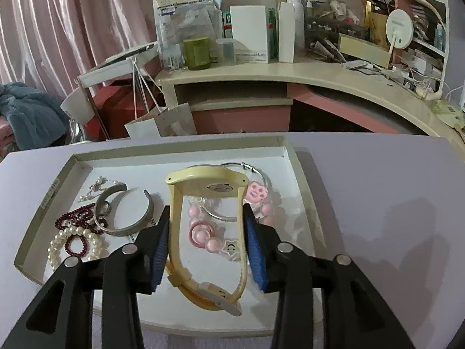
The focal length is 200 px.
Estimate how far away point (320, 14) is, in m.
0.548
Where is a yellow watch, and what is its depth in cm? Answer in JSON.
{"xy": [208, 182], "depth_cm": 11.1}
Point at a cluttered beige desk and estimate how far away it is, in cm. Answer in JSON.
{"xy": [273, 74], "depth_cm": 48.5}
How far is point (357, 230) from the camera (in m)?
0.140
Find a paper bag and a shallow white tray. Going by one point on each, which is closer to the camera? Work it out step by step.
Paper bag: pixel (159, 124), depth: about 52.8 cm
Shallow white tray: pixel (75, 163), depth: about 25.5 cm
Comparison: 25.5 < 52.8
Closer: shallow white tray
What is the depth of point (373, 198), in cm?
15.8
